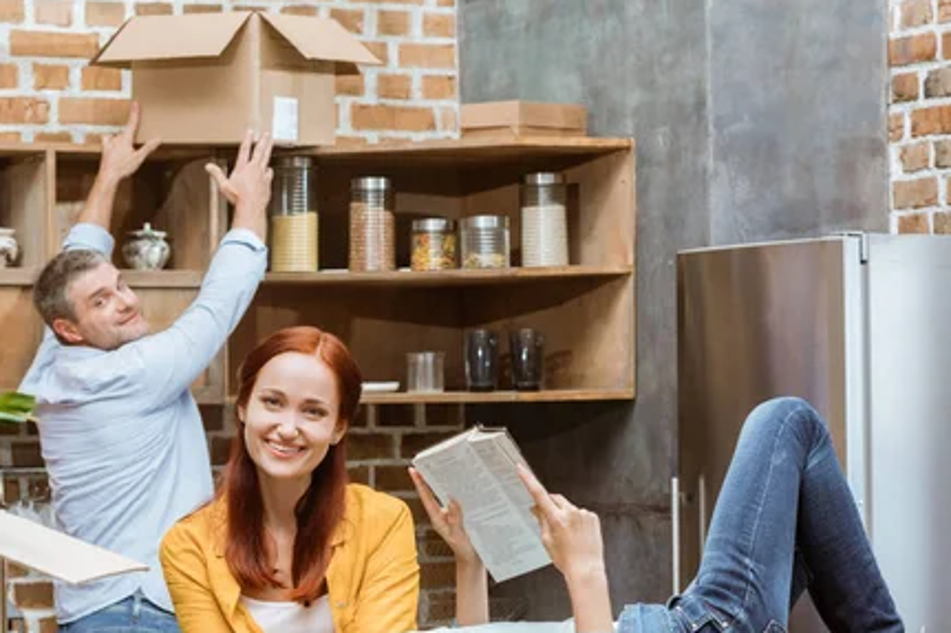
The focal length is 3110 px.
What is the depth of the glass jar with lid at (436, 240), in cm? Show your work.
Edge pixels: (433, 217), (433, 270)
True size ≈ 13.1 cm
Size in the image = 270 - 217 = 53 px
Distance from the camera = focal length × true size / size in the image = 3110 × 13.1 / 53 = 768.7 cm
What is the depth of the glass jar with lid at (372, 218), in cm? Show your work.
Edge pixels: (372, 175), (372, 272)
True size ≈ 23.4 cm
Size in the image = 272 - 175 = 97 px
Distance from the camera = focal length × true size / size in the image = 3110 × 23.4 / 97 = 750.2 cm
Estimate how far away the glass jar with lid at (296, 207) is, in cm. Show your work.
Edge pixels: (293, 155), (293, 272)
True size ≈ 27.9 cm
Size in the image = 272 - 155 = 117 px
Distance from the camera = focal length × true size / size in the image = 3110 × 27.9 / 117 = 741.6 cm
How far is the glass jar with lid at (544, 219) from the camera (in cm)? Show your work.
Edge pixels: (541, 171), (545, 267)
True size ≈ 23.3 cm
Size in the image = √((545 - 541)² + (267 - 171)²) = 96 px
Distance from the camera = focal length × true size / size in the image = 3110 × 23.3 / 96 = 754.8 cm
